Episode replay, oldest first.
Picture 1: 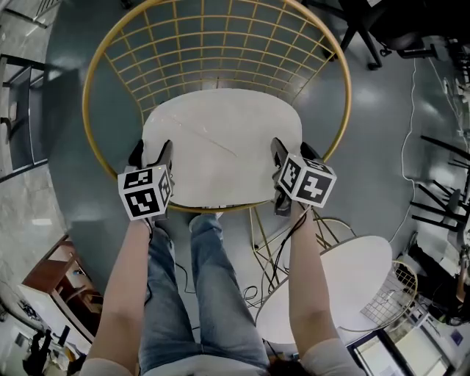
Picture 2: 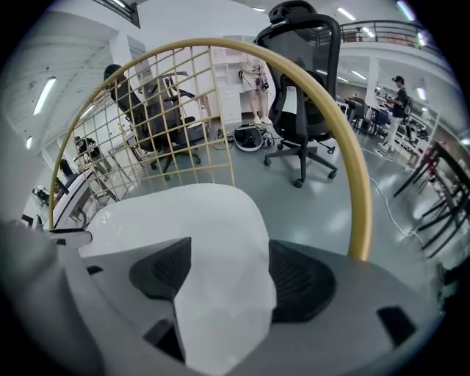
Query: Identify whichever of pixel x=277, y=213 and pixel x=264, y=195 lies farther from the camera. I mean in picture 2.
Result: pixel x=264, y=195
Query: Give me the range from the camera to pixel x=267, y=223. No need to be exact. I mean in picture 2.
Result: 58 cm
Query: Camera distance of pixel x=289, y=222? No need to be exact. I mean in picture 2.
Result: 56 cm
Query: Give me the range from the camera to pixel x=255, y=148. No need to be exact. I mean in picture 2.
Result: 107 cm
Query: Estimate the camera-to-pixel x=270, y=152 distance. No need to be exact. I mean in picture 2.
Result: 110 cm
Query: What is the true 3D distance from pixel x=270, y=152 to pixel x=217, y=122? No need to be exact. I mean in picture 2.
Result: 166 cm
